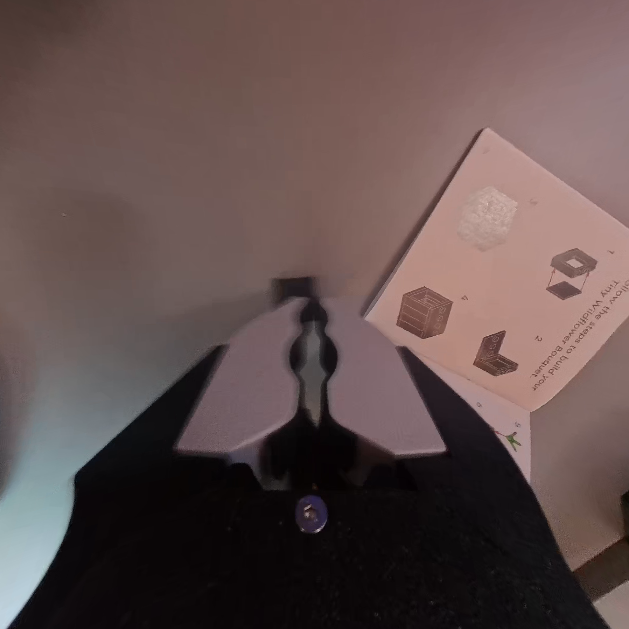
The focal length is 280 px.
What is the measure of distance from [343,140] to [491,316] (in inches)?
4.46

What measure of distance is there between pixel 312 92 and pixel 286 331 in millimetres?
99

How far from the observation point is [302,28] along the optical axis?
0.362 ft

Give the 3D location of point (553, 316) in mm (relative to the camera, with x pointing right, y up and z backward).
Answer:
(125, -1, -147)

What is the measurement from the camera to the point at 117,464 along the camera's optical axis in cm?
6.1

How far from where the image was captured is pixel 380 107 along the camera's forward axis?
119 mm

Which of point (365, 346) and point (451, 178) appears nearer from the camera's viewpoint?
point (365, 346)

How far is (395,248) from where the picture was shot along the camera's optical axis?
0.139 meters

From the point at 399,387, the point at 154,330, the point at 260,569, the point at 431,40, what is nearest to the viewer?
the point at 260,569

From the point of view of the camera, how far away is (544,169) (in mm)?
125

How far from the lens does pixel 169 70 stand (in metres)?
0.116

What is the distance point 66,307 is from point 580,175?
0.260 m

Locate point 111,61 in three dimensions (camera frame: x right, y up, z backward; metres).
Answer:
(-0.081, 0.101, -0.115)

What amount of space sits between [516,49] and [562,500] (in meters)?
0.268

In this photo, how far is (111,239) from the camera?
0.139 meters

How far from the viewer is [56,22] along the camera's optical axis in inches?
4.36

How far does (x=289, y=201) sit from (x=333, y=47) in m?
0.059

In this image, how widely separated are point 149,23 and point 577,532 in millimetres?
391

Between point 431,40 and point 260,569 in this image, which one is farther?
point 431,40

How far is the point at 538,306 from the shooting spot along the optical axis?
0.145 meters

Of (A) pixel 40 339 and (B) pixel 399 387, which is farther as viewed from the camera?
(A) pixel 40 339

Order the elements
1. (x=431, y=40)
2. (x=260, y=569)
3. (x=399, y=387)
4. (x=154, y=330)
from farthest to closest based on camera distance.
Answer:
(x=154, y=330) → (x=431, y=40) → (x=399, y=387) → (x=260, y=569)

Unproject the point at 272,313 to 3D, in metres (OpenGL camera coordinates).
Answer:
(-0.017, 0.000, -0.113)
